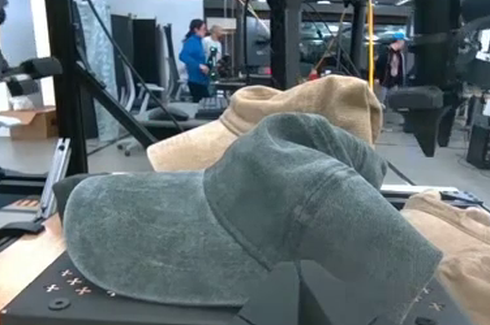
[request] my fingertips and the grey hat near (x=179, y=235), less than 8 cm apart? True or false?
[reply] false
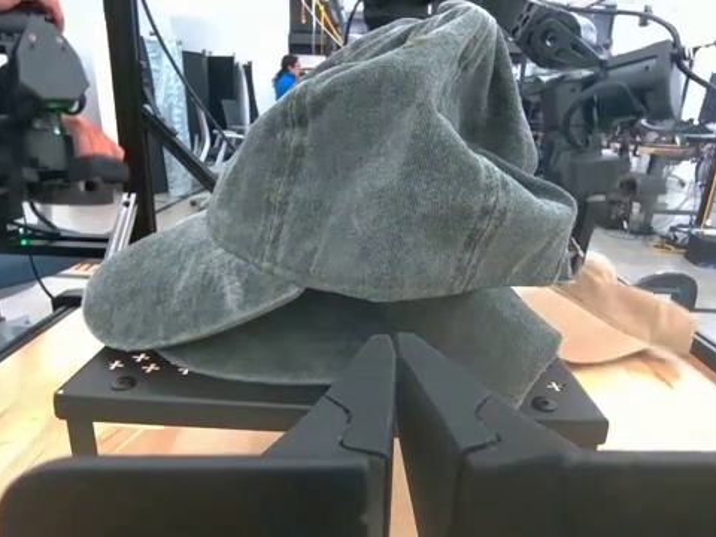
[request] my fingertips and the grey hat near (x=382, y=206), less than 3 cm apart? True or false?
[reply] false
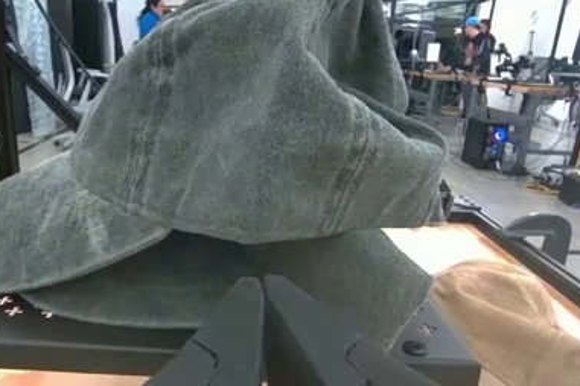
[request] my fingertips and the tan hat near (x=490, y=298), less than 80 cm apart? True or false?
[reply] true
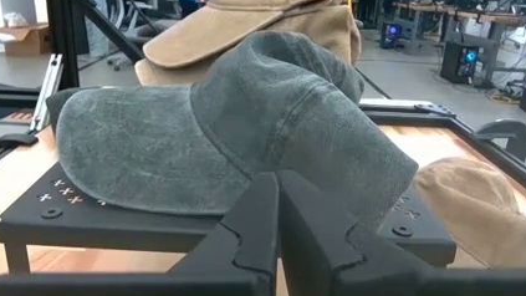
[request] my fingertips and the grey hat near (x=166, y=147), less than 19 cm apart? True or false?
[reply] true
